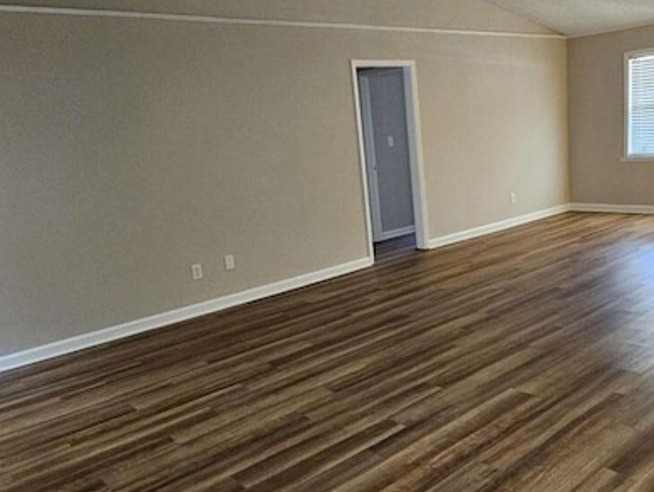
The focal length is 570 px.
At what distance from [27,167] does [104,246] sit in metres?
0.75

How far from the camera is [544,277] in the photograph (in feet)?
16.2

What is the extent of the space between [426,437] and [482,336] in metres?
1.32

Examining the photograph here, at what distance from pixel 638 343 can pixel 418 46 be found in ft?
14.1

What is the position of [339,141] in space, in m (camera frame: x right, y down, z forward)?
(0.15, -1.04, 5.88)

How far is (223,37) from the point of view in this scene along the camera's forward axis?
5164mm

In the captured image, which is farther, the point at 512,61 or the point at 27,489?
the point at 512,61

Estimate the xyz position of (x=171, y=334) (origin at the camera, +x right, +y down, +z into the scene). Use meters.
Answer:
(-1.21, 0.71, 4.71)

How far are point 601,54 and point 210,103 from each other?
5.60 meters

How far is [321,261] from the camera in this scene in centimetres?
586

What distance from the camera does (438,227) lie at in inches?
269

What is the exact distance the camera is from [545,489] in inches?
81.6

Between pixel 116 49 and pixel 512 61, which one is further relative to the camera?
pixel 512 61

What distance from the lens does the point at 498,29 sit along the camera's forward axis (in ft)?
23.5

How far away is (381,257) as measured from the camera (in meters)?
6.58

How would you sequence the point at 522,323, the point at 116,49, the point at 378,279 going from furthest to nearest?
the point at 378,279, the point at 116,49, the point at 522,323

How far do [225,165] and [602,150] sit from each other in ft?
18.2

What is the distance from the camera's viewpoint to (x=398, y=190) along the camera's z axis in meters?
7.84

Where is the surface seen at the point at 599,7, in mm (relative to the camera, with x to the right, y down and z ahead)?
(3261, -2840, 6643)

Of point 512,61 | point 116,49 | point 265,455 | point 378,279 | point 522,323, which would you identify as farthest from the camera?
point 512,61

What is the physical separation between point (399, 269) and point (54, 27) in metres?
3.57

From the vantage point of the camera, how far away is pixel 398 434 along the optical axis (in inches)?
104

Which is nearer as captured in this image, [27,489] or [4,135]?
[27,489]
